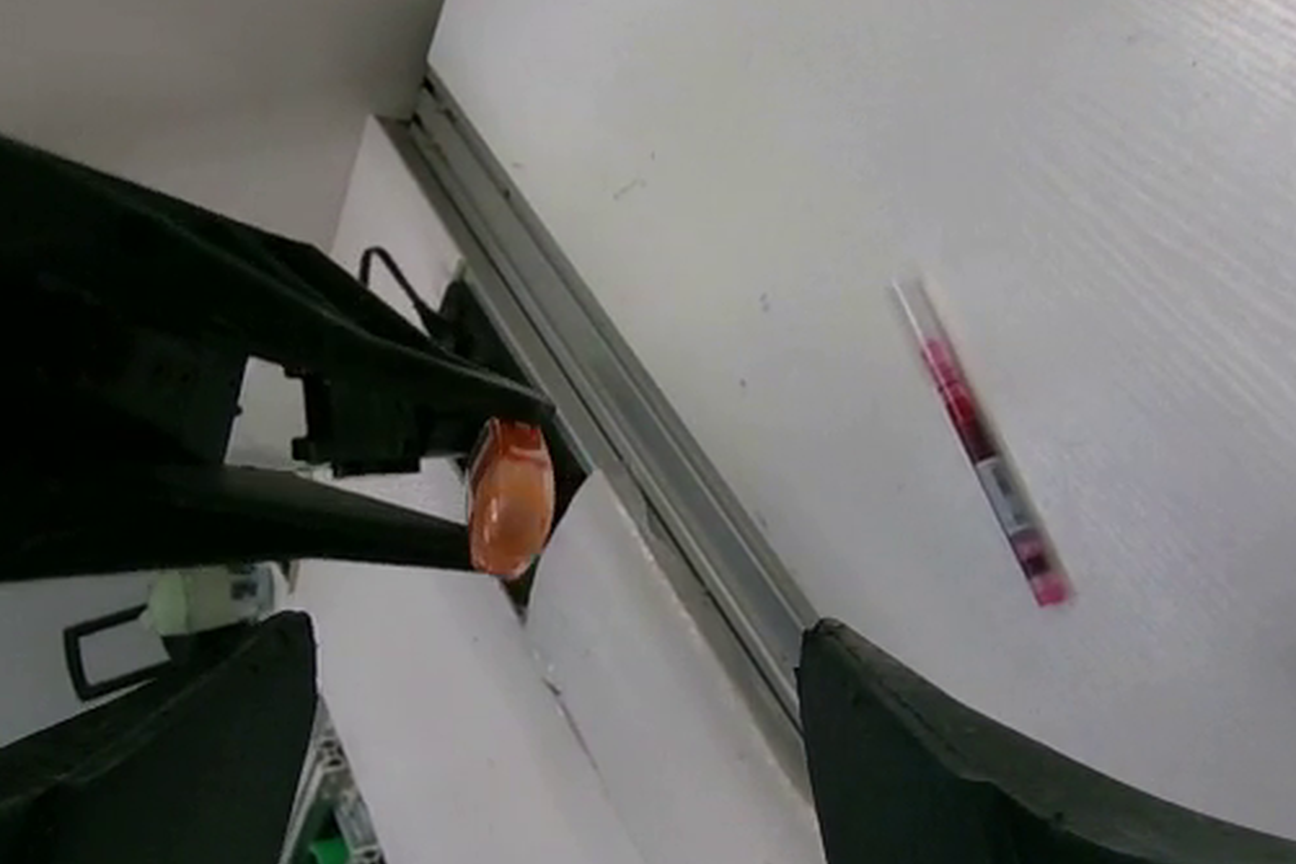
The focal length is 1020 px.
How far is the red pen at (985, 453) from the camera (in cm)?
40.5
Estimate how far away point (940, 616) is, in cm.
41.5
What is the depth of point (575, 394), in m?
0.617
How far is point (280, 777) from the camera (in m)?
0.133
